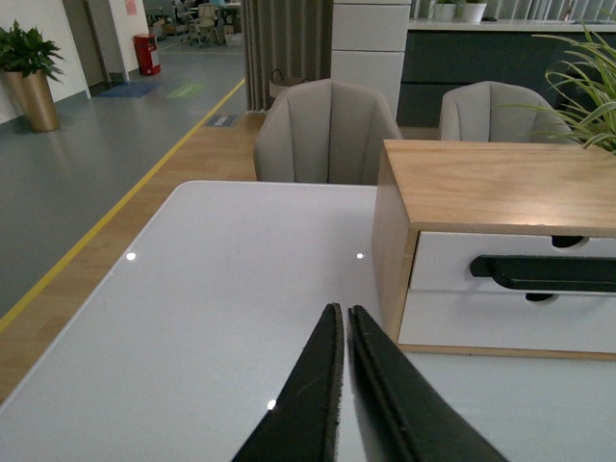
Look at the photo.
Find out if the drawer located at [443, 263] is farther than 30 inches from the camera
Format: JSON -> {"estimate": false}
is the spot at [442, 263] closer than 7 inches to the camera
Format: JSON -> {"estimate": false}
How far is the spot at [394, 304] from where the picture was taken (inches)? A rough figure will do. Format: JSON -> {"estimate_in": 19}
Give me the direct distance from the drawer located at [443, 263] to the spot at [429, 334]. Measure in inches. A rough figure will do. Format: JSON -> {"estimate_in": 5}
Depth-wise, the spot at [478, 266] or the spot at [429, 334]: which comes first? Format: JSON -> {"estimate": "spot at [478, 266]"}
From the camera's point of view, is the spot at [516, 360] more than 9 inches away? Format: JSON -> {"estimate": true}
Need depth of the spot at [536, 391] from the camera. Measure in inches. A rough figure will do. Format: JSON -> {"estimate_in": 19}
